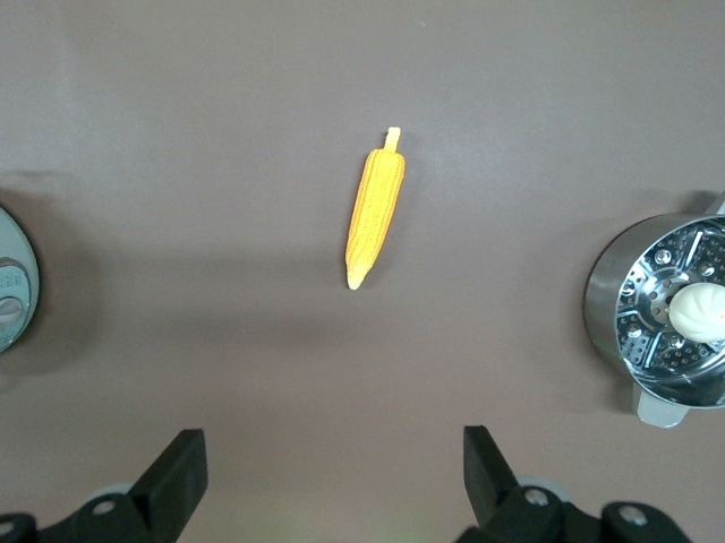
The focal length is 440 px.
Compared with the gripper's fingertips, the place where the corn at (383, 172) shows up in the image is higher.
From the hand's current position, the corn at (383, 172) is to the right.
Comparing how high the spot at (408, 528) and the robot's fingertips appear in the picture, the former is lower.
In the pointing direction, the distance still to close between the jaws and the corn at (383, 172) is 38.7 centimeters.
